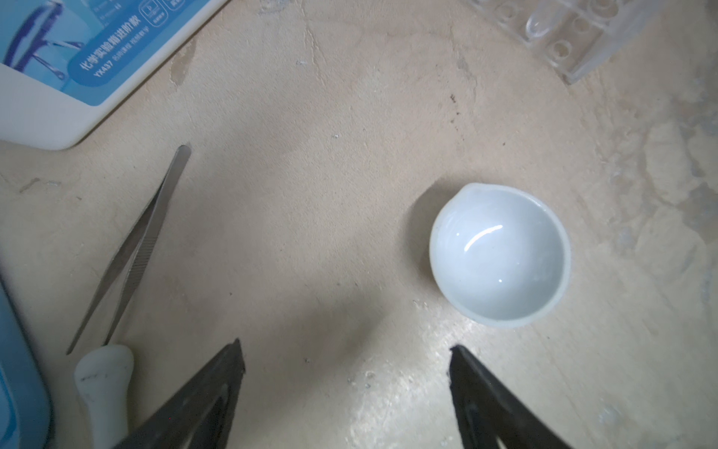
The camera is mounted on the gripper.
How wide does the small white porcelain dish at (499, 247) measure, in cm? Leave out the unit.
6.7
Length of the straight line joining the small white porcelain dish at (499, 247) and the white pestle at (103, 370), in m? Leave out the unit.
0.225
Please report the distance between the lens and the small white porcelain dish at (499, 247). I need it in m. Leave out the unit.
0.135
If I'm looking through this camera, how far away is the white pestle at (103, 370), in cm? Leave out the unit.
13.7
